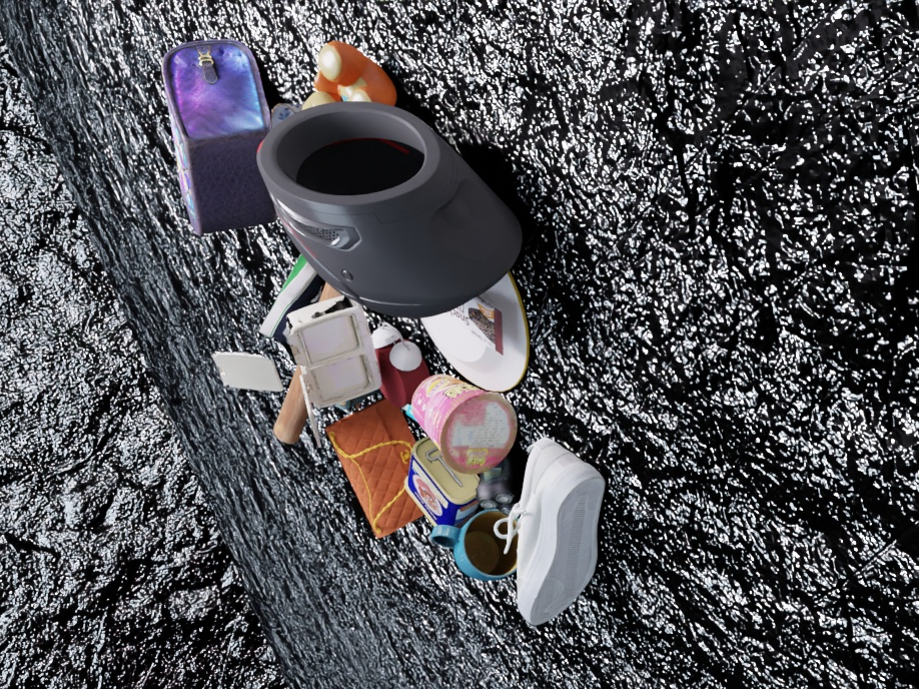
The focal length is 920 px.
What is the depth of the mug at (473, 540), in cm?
116.0
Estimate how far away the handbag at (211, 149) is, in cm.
126.1
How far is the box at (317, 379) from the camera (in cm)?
110.9
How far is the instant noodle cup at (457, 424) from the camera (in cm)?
106.0
